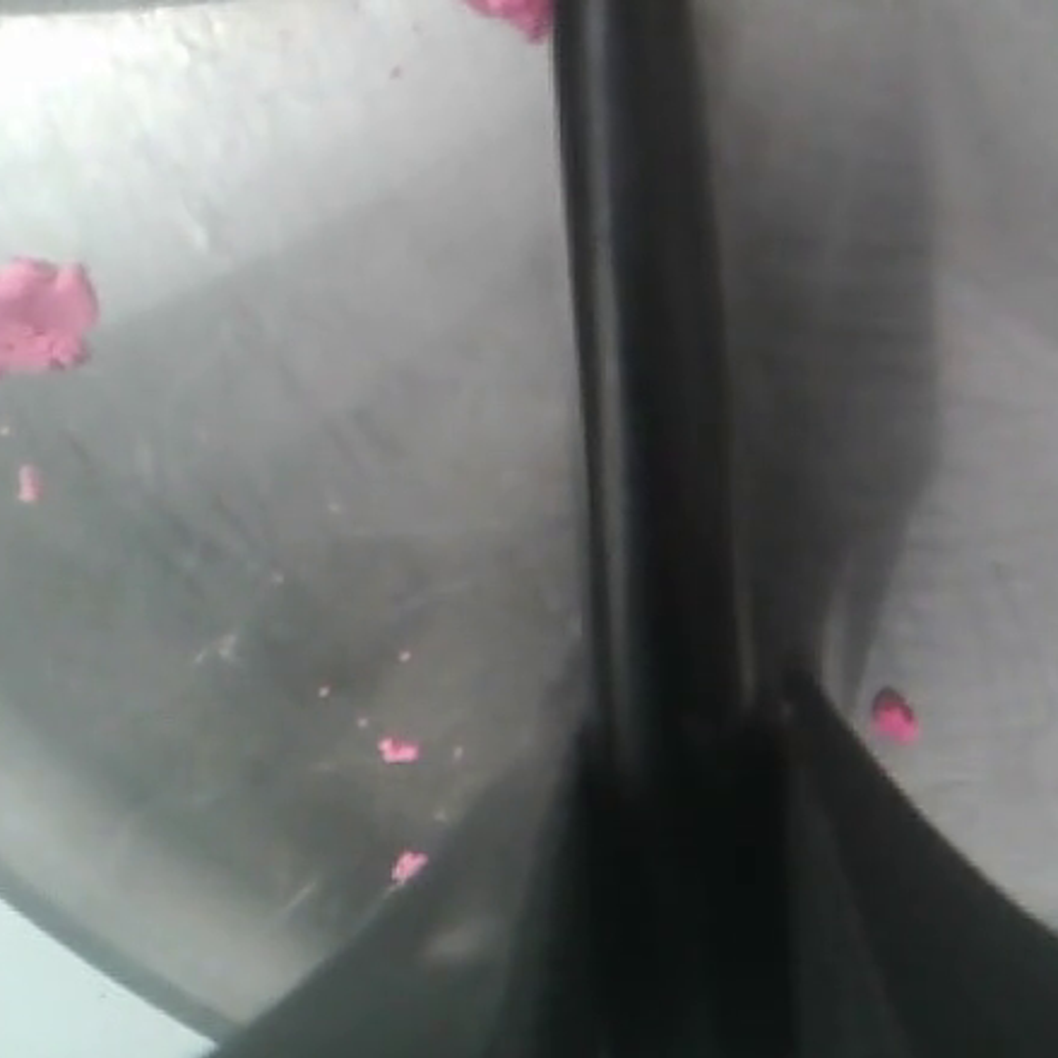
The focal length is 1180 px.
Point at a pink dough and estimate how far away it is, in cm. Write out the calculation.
Location: (30, 311)
Opposite edges: (16, 260), (38, 370)
Span in pixels = sqrt((38 - 16)^2 + (370 - 260)^2) = 112 px
Physical span ≈ 1.1 cm
Distance from the camera = focal length * physical span / span in pixels = 1180 * 1.1 / 112 = 11.6 cm
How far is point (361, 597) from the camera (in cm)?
12.3
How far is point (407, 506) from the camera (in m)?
0.12
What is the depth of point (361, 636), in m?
0.12
